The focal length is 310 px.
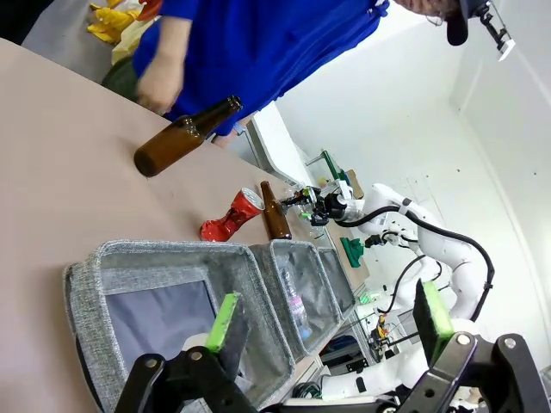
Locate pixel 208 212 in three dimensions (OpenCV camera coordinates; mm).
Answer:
(-132, 4, 609)

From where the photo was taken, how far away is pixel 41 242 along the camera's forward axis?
0.849 ft

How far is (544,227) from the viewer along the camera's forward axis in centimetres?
228.8

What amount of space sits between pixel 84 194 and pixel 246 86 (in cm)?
48.1

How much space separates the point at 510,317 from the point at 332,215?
9.976 feet

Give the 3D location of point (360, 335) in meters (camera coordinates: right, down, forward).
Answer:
(0.556, 0.815, 1.891)

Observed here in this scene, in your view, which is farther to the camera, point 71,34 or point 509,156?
point 509,156

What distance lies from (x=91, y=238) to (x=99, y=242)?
0.46 inches

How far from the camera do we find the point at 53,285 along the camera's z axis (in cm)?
25.2

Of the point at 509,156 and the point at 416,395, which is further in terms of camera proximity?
the point at 509,156

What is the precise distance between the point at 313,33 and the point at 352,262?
2.12 m

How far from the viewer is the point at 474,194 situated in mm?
2979

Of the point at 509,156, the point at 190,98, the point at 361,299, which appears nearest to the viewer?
the point at 190,98

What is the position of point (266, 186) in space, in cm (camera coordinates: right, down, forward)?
(-2.7, -7.3, 91.5)

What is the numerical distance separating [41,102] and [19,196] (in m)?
0.15

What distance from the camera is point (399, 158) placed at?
338.4cm

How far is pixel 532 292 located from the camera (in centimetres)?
250.7

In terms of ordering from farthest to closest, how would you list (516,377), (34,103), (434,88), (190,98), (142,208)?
1. (434,88)
2. (190,98)
3. (142,208)
4. (34,103)
5. (516,377)

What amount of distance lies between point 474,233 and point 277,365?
3300 millimetres

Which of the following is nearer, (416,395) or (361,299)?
(416,395)

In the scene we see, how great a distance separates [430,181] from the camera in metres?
3.22

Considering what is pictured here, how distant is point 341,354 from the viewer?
7.291ft

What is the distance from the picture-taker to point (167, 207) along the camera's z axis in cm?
49.5
